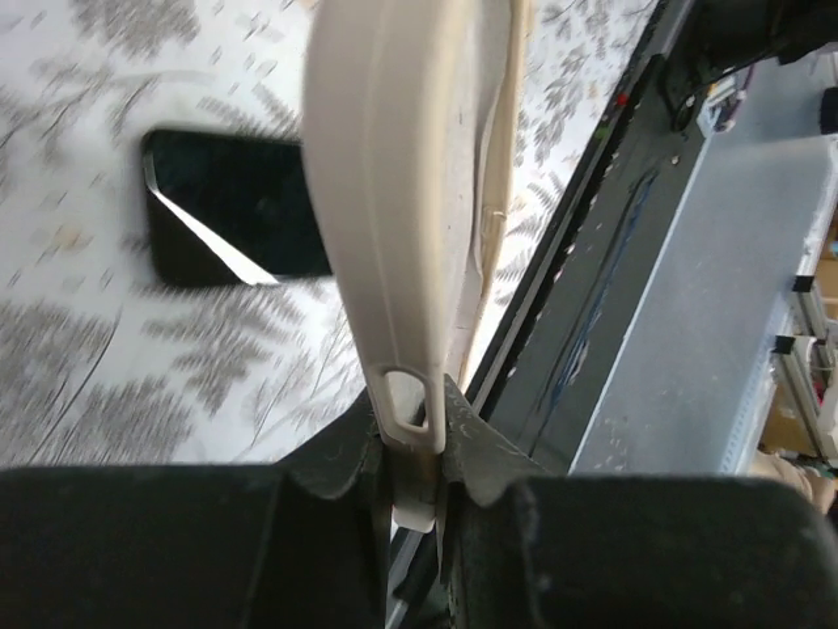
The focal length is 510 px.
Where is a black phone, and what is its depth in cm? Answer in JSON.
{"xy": [237, 211], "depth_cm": 23.7}
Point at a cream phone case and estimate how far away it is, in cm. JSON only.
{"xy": [394, 197], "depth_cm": 5.7}
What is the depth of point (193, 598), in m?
0.03
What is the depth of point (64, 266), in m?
0.20
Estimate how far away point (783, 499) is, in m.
0.03
